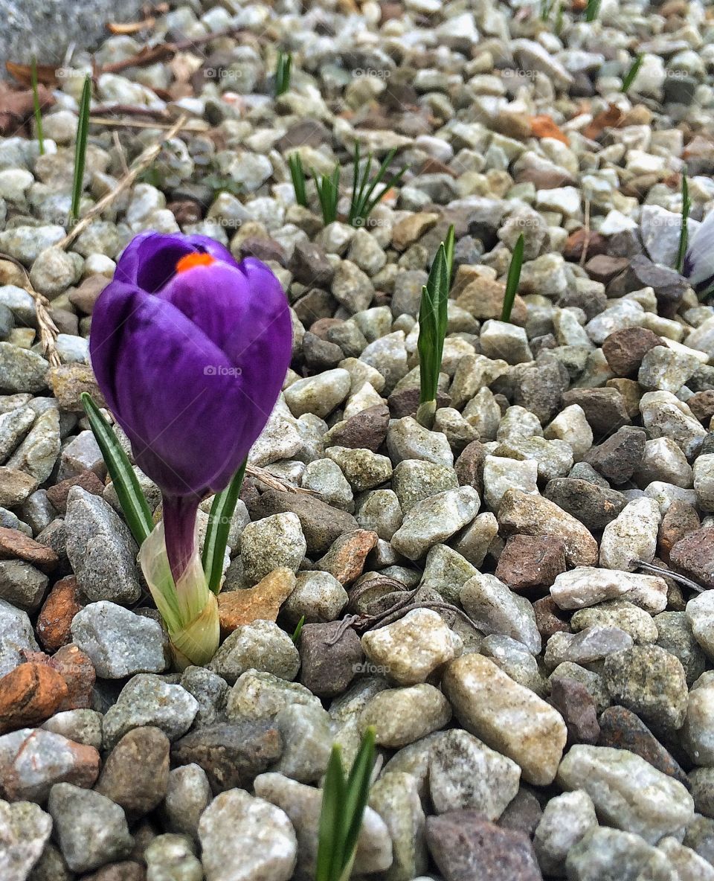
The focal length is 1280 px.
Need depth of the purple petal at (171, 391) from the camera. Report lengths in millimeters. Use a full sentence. Along the camera's viewing axis, the purple petal at (171, 391) is 234 mm out.
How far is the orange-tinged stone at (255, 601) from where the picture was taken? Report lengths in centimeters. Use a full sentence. The depth of the orange-tinged stone at (255, 601) is 28.3 cm.
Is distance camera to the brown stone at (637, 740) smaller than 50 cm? yes
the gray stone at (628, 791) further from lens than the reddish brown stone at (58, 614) no
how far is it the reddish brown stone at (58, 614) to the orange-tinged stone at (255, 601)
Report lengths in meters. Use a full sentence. The reddish brown stone at (58, 614) and the orange-tinged stone at (255, 601) sit about 0.043 m from each other.
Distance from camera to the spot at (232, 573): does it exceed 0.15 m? yes
